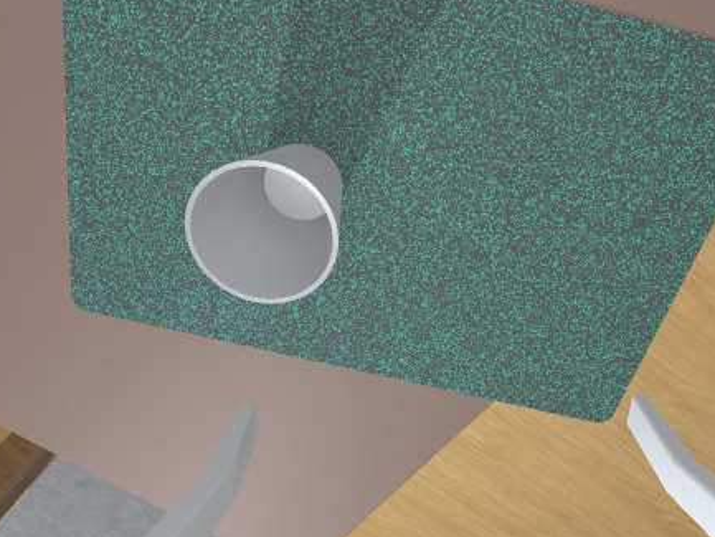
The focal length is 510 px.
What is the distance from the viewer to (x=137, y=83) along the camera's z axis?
1.153 ft

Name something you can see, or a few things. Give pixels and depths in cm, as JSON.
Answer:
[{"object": "cup", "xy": [268, 223], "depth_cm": 35.6}]

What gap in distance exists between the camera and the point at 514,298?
38.6cm

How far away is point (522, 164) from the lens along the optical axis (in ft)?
1.120

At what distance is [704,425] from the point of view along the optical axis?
1441 millimetres

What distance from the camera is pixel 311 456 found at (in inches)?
18.98

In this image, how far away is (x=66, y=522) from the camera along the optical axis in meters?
1.408

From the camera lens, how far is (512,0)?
11.79 inches

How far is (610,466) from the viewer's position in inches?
60.93
